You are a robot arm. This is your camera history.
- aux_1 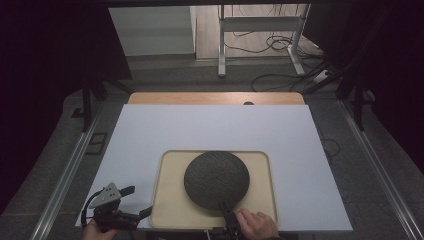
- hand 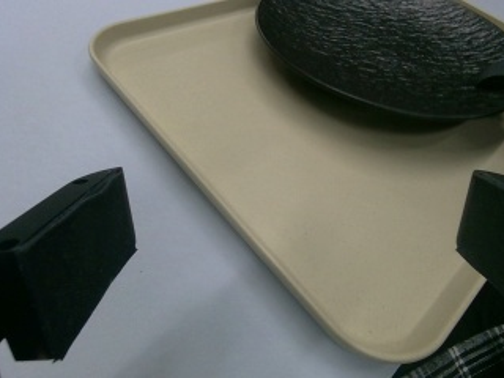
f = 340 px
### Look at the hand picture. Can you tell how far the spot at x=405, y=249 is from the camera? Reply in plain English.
The depth of the spot at x=405, y=249 is 17.6 centimeters.

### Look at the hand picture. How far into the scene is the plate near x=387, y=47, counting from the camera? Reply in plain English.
The plate near x=387, y=47 is at a depth of 28.0 centimeters.

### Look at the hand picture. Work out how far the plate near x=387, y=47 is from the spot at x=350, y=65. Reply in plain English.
The plate near x=387, y=47 and the spot at x=350, y=65 sit about 5.2 centimeters from each other.

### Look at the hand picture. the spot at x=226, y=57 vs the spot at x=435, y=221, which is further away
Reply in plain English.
Of the spot at x=226, y=57 and the spot at x=435, y=221, the more remote from the camera is the spot at x=226, y=57.

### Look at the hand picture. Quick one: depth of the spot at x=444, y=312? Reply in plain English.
Seen from the camera, the spot at x=444, y=312 lies at a depth of 15.1 centimeters.

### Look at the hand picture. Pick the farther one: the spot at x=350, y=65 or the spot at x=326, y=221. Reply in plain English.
When the spot at x=350, y=65 and the spot at x=326, y=221 are compared by camera distance, the farther is the spot at x=350, y=65.

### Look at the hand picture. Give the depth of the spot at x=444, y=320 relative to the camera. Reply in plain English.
The spot at x=444, y=320 appears at a camera distance of 14.6 centimeters.

